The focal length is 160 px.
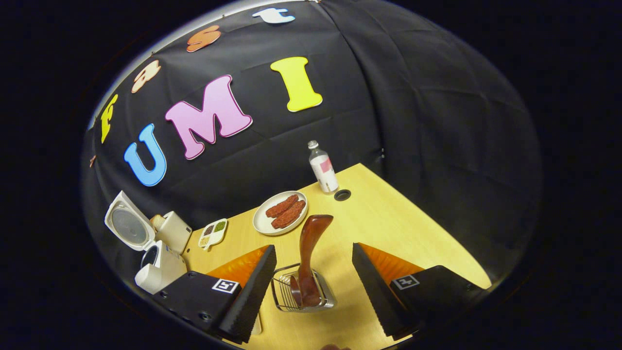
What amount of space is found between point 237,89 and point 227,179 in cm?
44.8

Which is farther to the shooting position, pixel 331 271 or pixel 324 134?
pixel 324 134

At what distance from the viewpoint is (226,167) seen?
60.0 centimetres

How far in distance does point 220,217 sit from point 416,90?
1135mm

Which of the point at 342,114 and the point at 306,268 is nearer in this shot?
the point at 306,268

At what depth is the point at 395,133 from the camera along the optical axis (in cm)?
65.7

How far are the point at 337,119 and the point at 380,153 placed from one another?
33.9cm

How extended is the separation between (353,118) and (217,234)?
0.827 m

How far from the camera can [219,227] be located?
20.87 inches

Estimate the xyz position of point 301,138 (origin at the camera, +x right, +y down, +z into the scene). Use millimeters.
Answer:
(-49, -196, 651)

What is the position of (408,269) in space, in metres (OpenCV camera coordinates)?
(0.067, 0.072, 0.075)

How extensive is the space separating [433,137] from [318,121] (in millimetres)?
516

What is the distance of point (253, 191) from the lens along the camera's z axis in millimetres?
680

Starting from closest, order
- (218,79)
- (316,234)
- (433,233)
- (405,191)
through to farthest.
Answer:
(316,234), (433,233), (218,79), (405,191)

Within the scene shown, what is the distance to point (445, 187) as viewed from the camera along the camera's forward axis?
51.9cm

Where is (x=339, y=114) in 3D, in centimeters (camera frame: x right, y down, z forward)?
(12.5, -33.1, 65.6)

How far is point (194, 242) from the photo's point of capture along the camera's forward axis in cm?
50.3

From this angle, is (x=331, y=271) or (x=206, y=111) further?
(x=206, y=111)

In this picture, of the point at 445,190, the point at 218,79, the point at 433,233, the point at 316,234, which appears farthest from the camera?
the point at 445,190

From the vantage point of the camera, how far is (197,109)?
453 millimetres

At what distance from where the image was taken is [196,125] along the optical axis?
481 millimetres

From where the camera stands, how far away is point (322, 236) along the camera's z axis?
1.146 feet

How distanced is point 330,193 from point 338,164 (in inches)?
12.02
